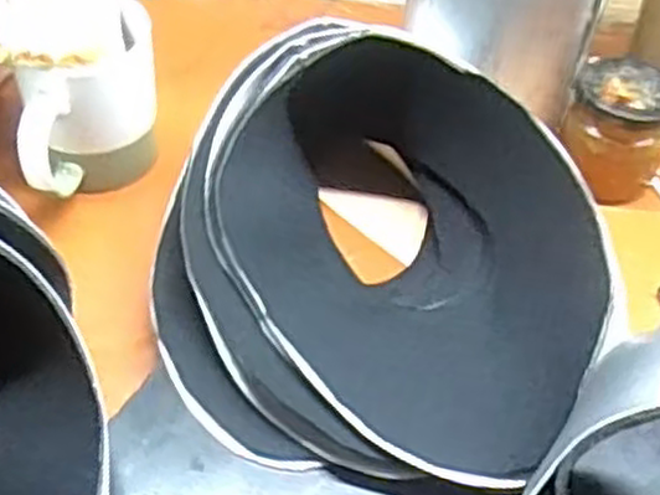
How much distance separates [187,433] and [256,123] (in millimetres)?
168

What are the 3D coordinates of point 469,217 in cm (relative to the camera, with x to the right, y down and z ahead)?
(7.3, -1.6, 48.5)

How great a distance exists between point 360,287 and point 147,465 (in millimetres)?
138

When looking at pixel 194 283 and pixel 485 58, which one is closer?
pixel 194 283

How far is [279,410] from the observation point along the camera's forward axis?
15.99 inches

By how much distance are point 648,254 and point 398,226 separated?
0.14 metres

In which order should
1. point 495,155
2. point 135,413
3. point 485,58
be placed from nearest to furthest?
point 135,413 < point 495,155 < point 485,58

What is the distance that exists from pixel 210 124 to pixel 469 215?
143mm

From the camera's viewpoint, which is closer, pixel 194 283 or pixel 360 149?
pixel 194 283

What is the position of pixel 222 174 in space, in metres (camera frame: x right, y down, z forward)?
(-0.055, -0.038, 0.471)

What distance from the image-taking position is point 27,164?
48.4 centimetres

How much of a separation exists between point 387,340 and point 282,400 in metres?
0.06

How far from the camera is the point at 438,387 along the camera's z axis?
405 millimetres

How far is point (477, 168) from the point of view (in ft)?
1.55

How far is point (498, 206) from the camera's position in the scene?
456mm

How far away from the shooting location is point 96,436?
36.9 centimetres

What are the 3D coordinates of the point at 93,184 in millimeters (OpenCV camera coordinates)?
(-139, -37, 537)

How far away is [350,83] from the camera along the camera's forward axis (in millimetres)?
562

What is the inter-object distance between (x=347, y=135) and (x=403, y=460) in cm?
24.4

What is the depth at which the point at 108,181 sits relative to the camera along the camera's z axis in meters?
0.54

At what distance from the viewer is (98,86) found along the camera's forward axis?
0.50 meters

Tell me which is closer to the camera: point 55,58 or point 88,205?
point 55,58

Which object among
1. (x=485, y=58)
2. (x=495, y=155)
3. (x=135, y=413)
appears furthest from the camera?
(x=485, y=58)
